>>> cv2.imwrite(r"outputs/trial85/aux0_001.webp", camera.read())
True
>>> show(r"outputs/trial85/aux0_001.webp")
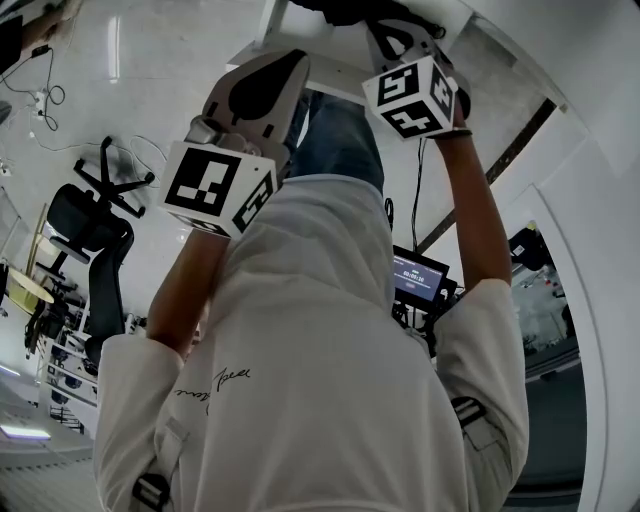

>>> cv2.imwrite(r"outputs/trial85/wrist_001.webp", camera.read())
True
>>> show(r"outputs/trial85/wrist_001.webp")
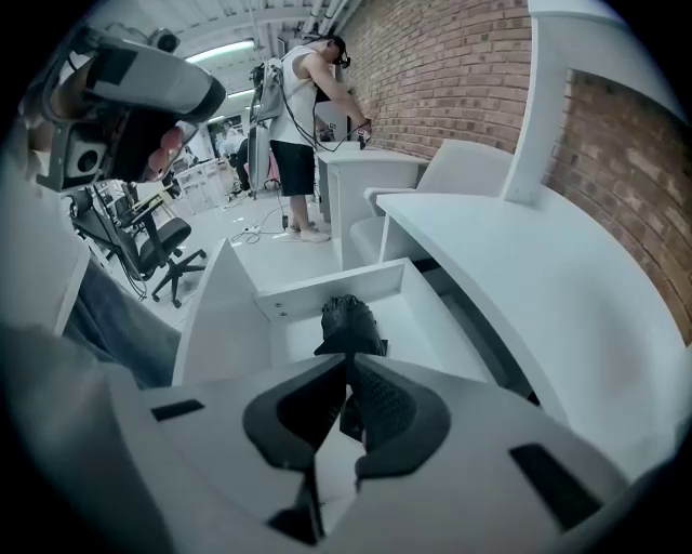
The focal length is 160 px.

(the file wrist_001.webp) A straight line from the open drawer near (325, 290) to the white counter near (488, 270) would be 23.6 cm long.
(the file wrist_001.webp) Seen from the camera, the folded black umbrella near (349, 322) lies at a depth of 21.7 cm.
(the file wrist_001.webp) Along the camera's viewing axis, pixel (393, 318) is 30.7 cm out.
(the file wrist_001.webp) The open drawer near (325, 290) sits 28.6 cm from the camera.
